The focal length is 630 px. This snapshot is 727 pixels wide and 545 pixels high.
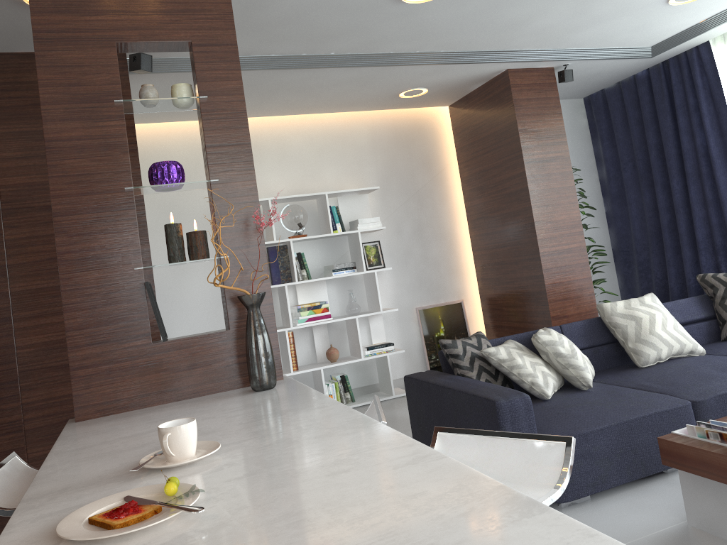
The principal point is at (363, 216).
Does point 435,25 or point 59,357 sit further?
point 435,25

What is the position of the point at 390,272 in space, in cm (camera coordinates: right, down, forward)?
(24, 51, 577)

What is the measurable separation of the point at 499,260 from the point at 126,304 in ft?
12.7

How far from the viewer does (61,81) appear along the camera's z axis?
2254mm

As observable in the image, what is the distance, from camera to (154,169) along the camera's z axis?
2350mm

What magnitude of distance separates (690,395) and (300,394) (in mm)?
2058

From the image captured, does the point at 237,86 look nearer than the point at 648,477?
Yes

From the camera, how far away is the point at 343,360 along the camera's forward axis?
533cm

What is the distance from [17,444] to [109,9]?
2.22 metres

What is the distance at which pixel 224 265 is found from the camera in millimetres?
2364

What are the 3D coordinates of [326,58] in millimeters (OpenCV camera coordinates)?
(-245, -1057, 4194)

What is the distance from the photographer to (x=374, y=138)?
5.89 meters

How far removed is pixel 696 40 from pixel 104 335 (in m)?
4.99

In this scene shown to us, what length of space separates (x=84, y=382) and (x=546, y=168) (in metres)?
3.93

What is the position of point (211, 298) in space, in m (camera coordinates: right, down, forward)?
(-1.26, 0.68, 5.21)

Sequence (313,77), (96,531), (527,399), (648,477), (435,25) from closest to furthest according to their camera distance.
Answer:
(96,531) < (527,399) < (648,477) < (435,25) < (313,77)

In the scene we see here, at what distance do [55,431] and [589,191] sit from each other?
17.4 ft

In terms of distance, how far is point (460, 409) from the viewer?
295cm

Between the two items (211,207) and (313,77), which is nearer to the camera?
(211,207)

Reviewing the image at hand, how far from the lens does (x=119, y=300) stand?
87.6 inches

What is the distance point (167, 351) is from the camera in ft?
7.41

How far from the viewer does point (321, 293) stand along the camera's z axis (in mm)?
5490

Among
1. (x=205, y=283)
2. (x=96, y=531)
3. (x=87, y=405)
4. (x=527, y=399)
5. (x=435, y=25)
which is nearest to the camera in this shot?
(x=96, y=531)
